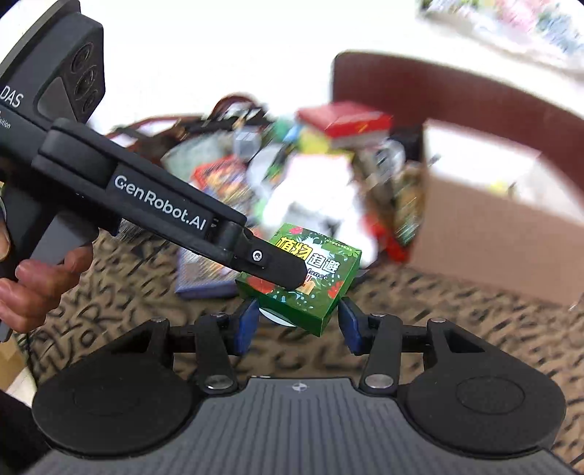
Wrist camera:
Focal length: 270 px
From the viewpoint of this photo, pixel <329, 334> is twenty-three centimetres away.
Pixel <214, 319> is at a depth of nine centimetres.
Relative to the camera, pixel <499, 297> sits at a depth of twenty-five centimetres.
